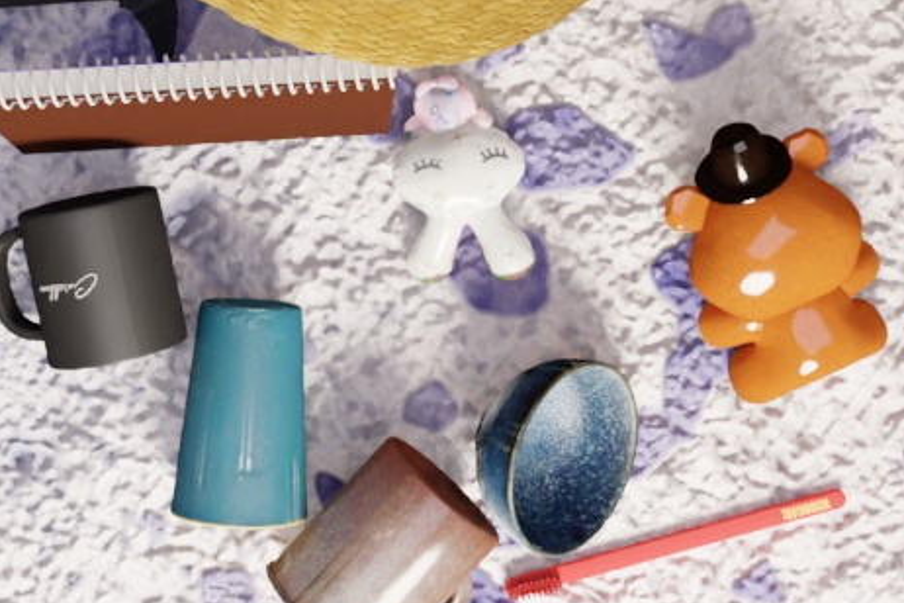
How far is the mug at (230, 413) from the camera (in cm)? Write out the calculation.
Edges: (239, 298), (239, 528)
Actual size ≈ 13.0 cm
Size in the image = 528 − 298 = 230 px
Focal length ≈ 1800 px
Depth = focal length × actual size ÷ size in the image = 1800 × 13.0 ÷ 230 = 101.7 cm
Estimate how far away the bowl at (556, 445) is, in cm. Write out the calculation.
Edges: (556, 359), (556, 555)
Actual size ≈ 11.3 cm
Size in the image = 555 − 359 = 196 px
Depth = focal length × actual size ÷ size in the image = 1800 × 11.3 ÷ 196 = 103.8 cm
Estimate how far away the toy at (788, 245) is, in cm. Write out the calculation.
Edges: (718, 129), (828, 376)
Actual size ≈ 15.3 cm
Size in the image = √((828 − 718)² + (376 − 129)²) = 270 px
Depth = focal length × actual size ÷ size in the image = 1800 × 15.3 ÷ 270 = 102.0 cm
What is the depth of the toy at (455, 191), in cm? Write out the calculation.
Edges: (431, 78), (450, 273)
Actual size ≈ 11.3 cm
Size in the image = √((450 − 431)² + (273 − 78)²) = 196 px
Depth = focal length × actual size ÷ size in the image = 1800 × 11.3 ÷ 196 = 103.8 cm
